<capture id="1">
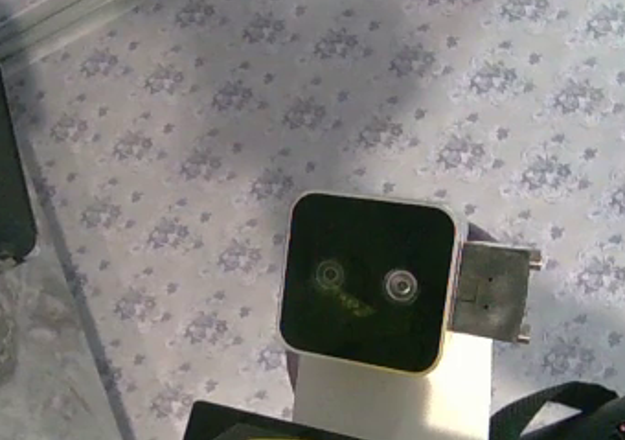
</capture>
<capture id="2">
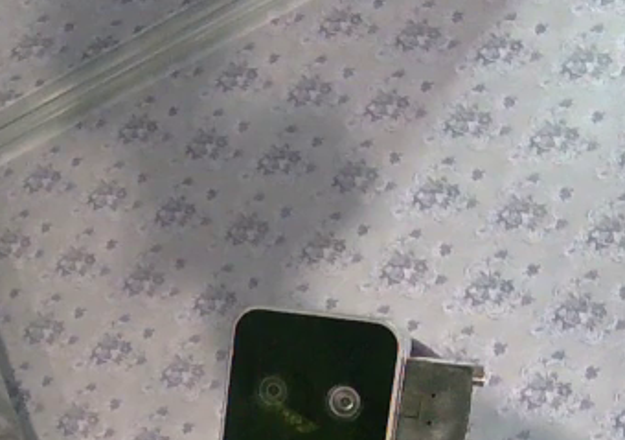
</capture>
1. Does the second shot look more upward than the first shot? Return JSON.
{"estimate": "yes"}
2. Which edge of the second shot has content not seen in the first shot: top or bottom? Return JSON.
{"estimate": "top"}
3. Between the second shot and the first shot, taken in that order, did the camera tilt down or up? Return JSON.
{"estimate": "down"}
